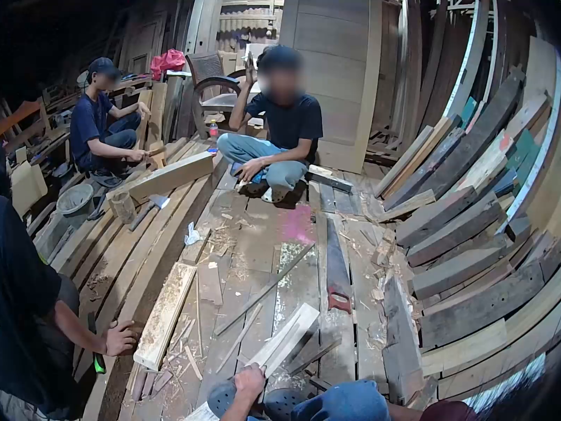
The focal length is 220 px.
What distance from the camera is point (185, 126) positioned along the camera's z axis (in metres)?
1.76

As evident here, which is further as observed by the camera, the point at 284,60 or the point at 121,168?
the point at 121,168

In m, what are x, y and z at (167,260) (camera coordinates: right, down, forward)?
(-0.474, 0.213, 0.805)

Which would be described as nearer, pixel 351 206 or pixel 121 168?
pixel 351 206

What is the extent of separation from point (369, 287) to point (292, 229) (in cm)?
48.8

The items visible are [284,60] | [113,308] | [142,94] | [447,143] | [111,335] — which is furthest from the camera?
[142,94]

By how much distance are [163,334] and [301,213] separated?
0.93 m

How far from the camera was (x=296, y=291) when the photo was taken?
851 millimetres

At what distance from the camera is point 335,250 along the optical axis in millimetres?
1031

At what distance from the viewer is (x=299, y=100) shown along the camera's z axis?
3.217 feet

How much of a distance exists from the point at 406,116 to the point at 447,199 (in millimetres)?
1107

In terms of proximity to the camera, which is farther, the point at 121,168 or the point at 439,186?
the point at 121,168

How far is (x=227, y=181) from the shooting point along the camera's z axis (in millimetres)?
1407

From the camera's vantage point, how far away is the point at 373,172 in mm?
1706

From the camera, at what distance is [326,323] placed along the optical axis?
2.434 ft

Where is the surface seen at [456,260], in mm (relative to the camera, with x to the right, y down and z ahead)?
(877, 245, 778)

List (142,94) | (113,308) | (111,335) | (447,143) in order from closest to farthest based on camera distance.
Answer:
(111,335) < (113,308) < (447,143) < (142,94)

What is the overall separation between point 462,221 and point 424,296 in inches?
15.57

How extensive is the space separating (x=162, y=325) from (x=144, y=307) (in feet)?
0.31

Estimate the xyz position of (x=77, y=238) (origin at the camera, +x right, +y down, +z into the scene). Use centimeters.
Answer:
(-110.8, 16.2, 78.0)

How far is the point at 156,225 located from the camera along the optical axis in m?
0.88

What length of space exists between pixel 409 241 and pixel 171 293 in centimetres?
120.4

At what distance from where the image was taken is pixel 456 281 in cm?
77.0
